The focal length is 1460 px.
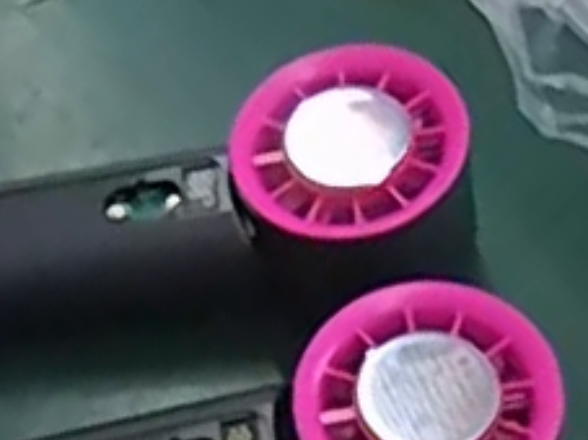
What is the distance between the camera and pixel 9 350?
38.0 cm

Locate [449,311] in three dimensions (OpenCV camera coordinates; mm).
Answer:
(35, 21, 327)

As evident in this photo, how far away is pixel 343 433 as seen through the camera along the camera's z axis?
31.6 centimetres

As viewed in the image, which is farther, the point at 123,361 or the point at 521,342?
the point at 123,361

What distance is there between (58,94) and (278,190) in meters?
0.115

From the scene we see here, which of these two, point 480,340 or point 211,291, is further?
point 211,291

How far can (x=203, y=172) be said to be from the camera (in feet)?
1.209

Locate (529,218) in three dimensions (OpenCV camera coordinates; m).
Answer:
(0.063, 0.000, 0.392)

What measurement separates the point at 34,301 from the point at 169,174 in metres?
0.048

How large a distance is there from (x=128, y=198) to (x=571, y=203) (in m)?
0.120

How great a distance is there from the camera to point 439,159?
350mm

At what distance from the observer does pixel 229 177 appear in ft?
1.193

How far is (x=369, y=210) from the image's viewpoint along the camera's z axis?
34.4 cm

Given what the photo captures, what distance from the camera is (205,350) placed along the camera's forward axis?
381mm

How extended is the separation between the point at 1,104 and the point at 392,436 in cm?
18.6

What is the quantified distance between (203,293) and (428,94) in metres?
0.077

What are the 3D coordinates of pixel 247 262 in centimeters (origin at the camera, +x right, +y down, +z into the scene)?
(-1.2, 1.1, 36.9)

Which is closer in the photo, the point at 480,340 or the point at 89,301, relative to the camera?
the point at 480,340

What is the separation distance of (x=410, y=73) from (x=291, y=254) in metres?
0.055

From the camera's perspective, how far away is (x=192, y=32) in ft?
1.493

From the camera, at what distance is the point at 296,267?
1.226 feet
